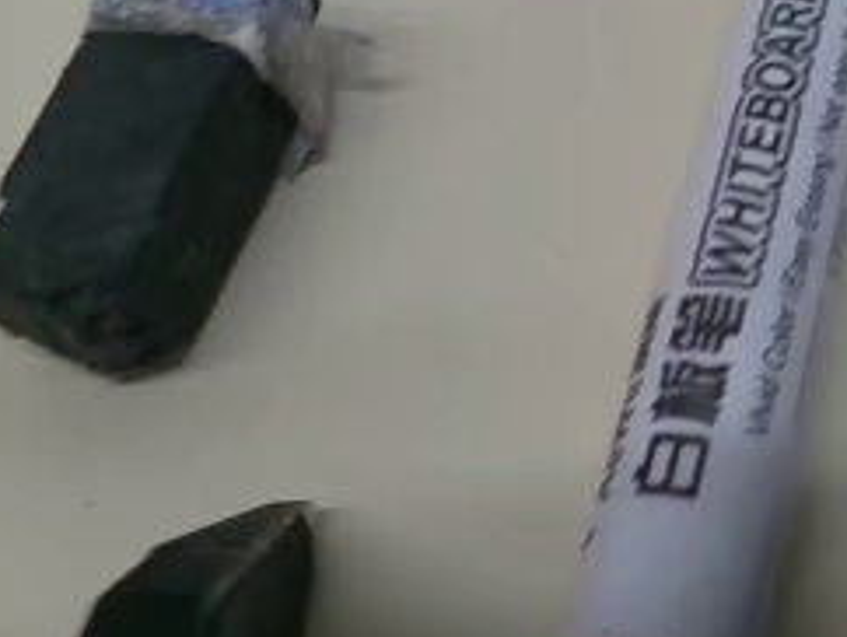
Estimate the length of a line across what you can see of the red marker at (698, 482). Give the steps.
Physical size ~ 1.4 cm
Edges: (610, 461), (797, 506)
Size in the image = sqrt((797 - 610)**2 + (506 - 461)**2) = 192 px
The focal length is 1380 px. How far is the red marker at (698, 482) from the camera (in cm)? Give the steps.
Depth = focal length * physical size / size in the image = 1380 * 1.4 / 192 = 10.1 cm
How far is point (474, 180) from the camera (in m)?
0.128
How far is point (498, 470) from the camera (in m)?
0.113
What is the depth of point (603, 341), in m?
0.119
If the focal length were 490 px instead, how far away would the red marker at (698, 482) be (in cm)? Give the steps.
Depth = focal length * physical size / size in the image = 490 * 1.4 / 192 = 3.6 cm
